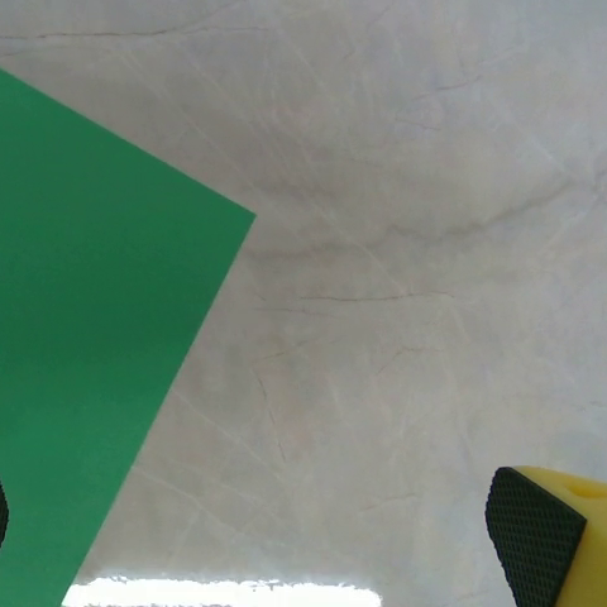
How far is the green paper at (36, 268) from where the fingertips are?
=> 6.5 centimeters
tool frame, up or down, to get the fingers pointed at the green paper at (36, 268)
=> up
